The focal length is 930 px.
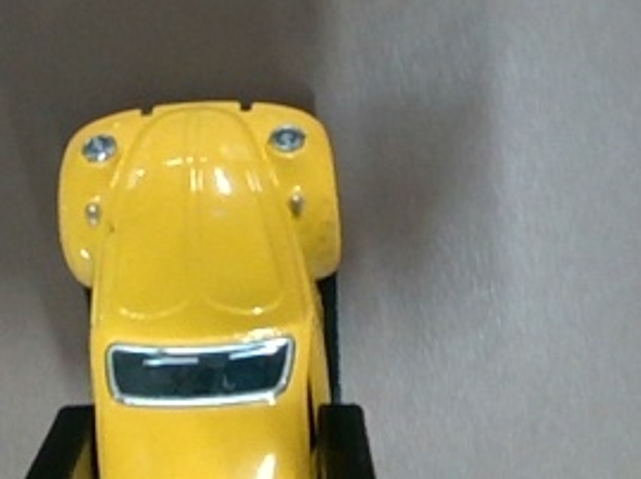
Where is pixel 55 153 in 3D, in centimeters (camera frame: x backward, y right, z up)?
(-16.2, -4.7, 1.5)

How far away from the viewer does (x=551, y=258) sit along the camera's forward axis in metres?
0.172

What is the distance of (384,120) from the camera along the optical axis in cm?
16.2

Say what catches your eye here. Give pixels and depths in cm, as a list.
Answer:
- yellow beetle car (196, 361): 13.8 cm

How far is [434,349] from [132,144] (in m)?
0.070

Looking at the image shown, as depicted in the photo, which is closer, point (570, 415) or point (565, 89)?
point (565, 89)

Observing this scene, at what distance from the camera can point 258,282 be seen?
0.140 meters

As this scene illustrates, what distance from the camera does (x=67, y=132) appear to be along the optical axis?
0.161 meters

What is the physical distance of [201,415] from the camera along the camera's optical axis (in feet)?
0.455

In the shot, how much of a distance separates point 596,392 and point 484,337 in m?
0.025

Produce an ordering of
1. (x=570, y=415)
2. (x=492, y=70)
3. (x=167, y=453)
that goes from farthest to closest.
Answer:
(x=570, y=415) > (x=492, y=70) > (x=167, y=453)

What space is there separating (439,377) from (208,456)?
56mm

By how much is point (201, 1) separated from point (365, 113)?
0.035 m

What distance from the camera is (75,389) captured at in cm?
17.9

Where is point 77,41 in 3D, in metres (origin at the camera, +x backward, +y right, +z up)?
(-0.155, -0.042, 0.034)

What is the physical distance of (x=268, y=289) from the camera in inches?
5.51

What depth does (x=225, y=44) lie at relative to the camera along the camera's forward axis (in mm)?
156
